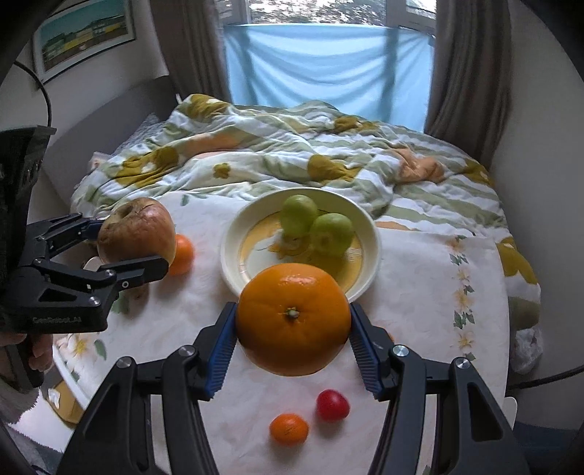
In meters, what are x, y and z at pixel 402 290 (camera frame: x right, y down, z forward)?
(0.139, 0.051, 0.255)

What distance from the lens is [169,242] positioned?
0.150m

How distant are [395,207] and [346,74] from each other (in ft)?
3.329

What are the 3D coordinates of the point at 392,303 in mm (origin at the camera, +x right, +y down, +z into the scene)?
(120, 65, 245)

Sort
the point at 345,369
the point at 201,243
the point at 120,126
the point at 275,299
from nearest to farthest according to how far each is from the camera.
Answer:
the point at 275,299 < the point at 345,369 < the point at 201,243 < the point at 120,126

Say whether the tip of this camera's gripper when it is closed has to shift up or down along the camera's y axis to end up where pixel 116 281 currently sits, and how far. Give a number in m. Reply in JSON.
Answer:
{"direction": "up", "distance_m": 0.018}

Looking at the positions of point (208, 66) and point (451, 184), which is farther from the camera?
point (208, 66)

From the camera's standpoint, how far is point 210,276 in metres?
0.285

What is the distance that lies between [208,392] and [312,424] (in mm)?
173

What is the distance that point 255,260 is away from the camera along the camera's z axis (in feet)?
0.948

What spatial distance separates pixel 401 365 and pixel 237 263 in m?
0.242

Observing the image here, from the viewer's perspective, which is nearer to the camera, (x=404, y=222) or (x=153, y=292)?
(x=153, y=292)

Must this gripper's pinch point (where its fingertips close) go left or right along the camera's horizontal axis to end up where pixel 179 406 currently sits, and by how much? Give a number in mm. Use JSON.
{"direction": "left", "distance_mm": 33}

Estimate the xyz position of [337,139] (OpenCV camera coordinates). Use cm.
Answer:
(20.0, -48.8, 89.2)

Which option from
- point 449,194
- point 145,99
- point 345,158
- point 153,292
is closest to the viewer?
point 153,292

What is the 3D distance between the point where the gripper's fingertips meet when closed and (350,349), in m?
0.129

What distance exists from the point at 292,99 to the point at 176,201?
126.5 cm

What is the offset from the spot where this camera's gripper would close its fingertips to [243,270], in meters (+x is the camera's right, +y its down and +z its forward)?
(-0.063, -0.010, 0.148)

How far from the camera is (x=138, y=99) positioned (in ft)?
3.011

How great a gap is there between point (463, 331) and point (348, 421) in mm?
179

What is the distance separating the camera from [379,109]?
1123 millimetres

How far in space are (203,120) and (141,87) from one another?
692 mm

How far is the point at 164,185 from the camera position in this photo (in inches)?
30.79

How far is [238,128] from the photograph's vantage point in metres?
0.797

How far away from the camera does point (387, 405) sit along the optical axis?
0.574 feet

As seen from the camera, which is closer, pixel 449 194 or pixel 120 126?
pixel 449 194

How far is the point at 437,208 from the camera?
23.81 inches
